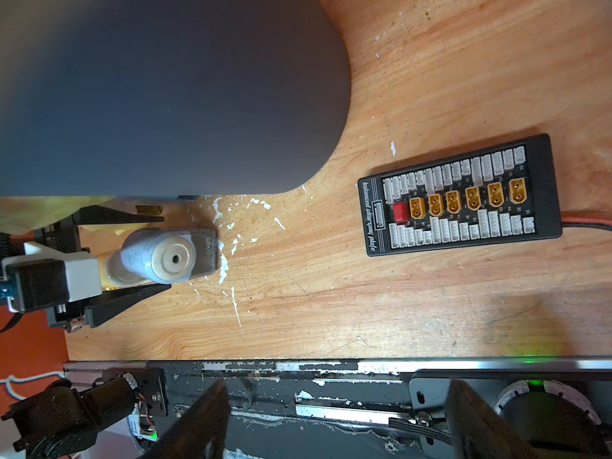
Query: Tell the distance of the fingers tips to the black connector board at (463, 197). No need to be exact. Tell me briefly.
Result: 18 centimeters in a straight line.
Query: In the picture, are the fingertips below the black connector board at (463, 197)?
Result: Yes.
